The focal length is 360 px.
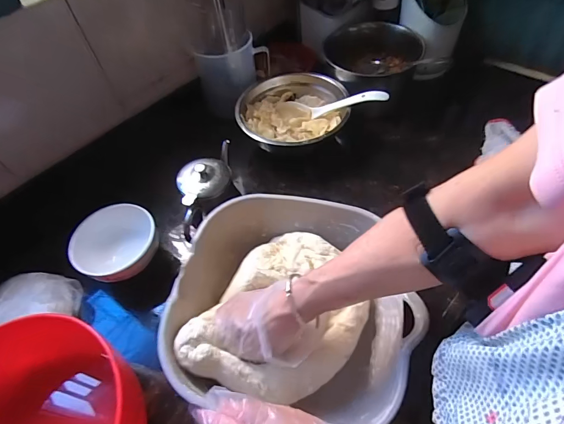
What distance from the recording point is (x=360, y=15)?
69.8 cm

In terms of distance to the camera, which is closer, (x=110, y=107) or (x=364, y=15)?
(x=110, y=107)

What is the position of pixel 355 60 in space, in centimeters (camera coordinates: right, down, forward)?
(14.5, -30.0, 71.9)

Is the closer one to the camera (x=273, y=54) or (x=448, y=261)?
(x=448, y=261)

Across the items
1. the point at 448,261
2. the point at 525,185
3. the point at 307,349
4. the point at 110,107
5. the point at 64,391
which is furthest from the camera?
the point at 110,107

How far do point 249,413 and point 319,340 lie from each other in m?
0.111

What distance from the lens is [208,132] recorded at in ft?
2.278

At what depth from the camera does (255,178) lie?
2.015 ft

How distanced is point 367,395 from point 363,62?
0.604 metres

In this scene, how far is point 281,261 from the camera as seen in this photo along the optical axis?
0.428 meters

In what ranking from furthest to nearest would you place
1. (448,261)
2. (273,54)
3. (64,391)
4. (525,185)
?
(273,54), (64,391), (448,261), (525,185)

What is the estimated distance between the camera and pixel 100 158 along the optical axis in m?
0.615

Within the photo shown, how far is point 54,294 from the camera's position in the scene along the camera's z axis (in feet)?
1.600

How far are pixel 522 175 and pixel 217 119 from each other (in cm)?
57.3

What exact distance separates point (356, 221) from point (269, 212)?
113 millimetres

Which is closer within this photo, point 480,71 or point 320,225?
point 320,225

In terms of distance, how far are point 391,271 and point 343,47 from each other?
551 millimetres

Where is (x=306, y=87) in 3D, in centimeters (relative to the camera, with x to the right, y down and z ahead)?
(4.6, -23.3, 67.8)

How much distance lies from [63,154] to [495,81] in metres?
0.812

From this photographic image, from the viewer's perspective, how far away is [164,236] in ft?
1.890

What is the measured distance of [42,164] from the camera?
23.34 inches

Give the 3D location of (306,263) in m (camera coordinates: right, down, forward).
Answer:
(0.028, 0.060, 0.421)

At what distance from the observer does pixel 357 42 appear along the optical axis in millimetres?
697
